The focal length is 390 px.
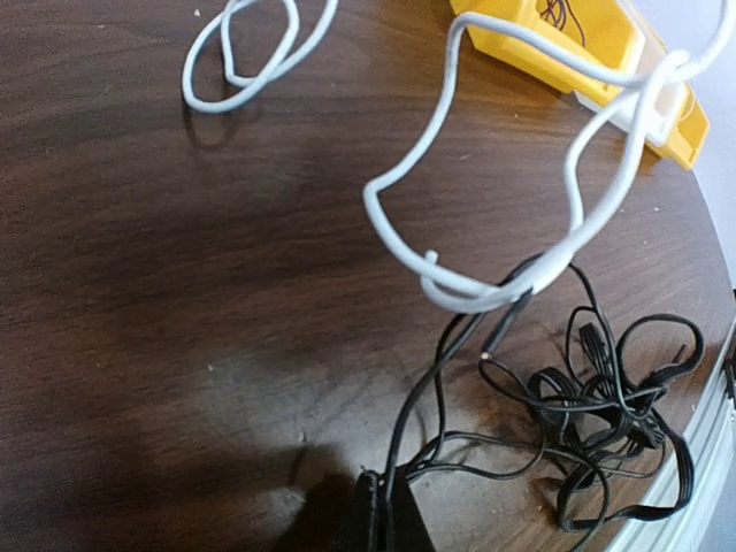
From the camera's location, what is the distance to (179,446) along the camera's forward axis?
3.23 inches

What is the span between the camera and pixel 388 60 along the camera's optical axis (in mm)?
157

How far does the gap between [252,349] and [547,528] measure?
0.141 meters

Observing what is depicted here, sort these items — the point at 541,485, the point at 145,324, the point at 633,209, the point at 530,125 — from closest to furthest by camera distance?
the point at 145,324 → the point at 541,485 → the point at 530,125 → the point at 633,209

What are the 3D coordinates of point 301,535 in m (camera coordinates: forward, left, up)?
(0.090, 0.021, -0.068)

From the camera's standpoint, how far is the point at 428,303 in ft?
0.429

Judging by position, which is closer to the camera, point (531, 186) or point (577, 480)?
point (577, 480)

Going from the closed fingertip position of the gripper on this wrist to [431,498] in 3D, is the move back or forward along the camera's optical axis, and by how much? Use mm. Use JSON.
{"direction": "forward", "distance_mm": 18}

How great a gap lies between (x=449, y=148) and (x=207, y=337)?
0.404ft

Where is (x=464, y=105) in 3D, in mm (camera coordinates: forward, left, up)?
(175, -43, 91)

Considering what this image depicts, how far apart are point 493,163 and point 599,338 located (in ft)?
0.311

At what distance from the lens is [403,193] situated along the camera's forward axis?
0.138 m

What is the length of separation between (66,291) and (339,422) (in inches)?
3.26

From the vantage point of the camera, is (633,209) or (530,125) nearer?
(530,125)

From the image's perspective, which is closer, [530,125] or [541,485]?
[541,485]

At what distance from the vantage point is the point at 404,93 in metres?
0.155

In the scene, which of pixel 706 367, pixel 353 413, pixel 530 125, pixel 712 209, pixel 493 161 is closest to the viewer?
pixel 353 413

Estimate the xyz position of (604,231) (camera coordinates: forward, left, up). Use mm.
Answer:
(216, -144, 36)

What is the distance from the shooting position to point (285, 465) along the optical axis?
3.69 inches

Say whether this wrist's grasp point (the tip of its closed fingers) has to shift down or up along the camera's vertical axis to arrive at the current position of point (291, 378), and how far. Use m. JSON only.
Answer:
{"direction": "up", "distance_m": 0.028}

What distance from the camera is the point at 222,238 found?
0.102 meters

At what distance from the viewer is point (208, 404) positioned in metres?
0.089

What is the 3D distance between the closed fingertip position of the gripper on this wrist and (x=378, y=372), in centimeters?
3.5

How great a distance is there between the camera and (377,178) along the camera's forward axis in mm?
133

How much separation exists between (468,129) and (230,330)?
0.140m

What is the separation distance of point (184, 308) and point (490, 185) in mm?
135

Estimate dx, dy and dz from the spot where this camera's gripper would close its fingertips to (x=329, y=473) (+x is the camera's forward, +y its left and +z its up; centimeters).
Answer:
(0.6, 1.5, 0.1)
